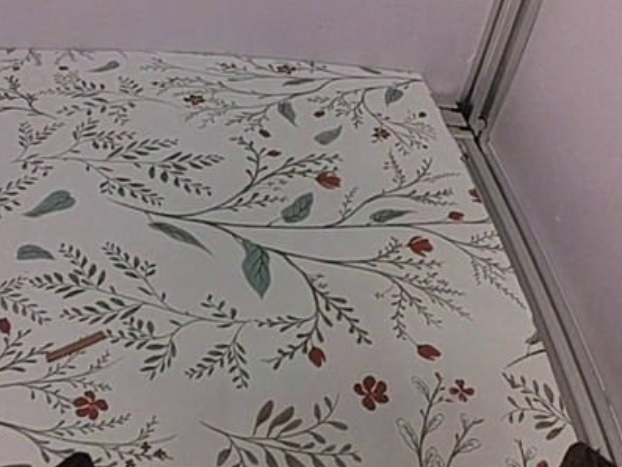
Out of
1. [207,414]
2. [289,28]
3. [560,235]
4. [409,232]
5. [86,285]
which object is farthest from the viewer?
[289,28]

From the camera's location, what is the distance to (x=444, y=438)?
229mm

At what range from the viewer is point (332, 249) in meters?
0.302

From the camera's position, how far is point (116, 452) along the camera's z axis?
201 millimetres

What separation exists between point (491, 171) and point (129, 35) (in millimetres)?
334

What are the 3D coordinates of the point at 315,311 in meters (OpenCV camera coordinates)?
(0.002, 0.039, 0.271)

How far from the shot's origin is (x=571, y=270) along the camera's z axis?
0.363 metres

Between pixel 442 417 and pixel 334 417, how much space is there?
2.03 inches

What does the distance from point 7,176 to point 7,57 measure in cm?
17.2

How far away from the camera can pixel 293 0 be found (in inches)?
16.39

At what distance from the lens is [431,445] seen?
0.738ft

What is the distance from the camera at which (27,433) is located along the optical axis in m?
0.197

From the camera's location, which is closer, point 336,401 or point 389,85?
point 336,401

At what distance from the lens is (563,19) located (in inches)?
14.54

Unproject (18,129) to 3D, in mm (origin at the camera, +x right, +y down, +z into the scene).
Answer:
(-208, -72, 336)

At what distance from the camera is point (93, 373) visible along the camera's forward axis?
0.224 m

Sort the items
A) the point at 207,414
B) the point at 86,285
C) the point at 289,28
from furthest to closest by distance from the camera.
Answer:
the point at 289,28 > the point at 86,285 > the point at 207,414

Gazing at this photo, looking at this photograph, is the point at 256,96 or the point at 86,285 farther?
the point at 256,96

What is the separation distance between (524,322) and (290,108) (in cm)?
22.9

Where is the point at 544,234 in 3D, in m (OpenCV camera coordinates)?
(0.186, 0.002, 0.399)

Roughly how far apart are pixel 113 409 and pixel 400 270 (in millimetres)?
170

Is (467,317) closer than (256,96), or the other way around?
(467,317)

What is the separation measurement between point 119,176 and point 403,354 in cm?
19.9
